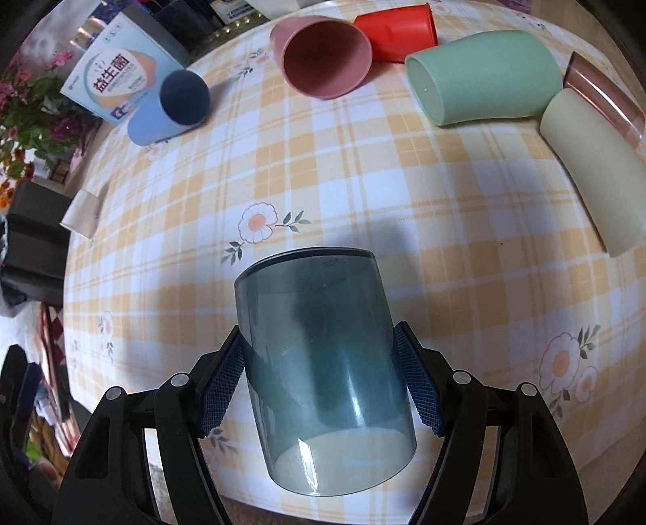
Calculate the distance from point x=478, y=426 to point x=301, y=181. Measure in mm. Answer: 165
From where this photo was taken, how far away is point x=233, y=371 in mm? Answer: 92
For this image, is the camera closer to point x=301, y=181 or not, when compared with point x=478, y=426? (Y/N) Answer: N
how much behind point x=438, y=232 is point x=252, y=134
Measure in mm. Answer: 59
please estimate depth for point x=441, y=331
Measure in mm. Answer: 121
Find the distance between point x=510, y=164 and the camera. Measure in mm. Answer: 121
how far is it point x=252, y=134 to point x=233, y=371
Measure in mm. Answer: 188
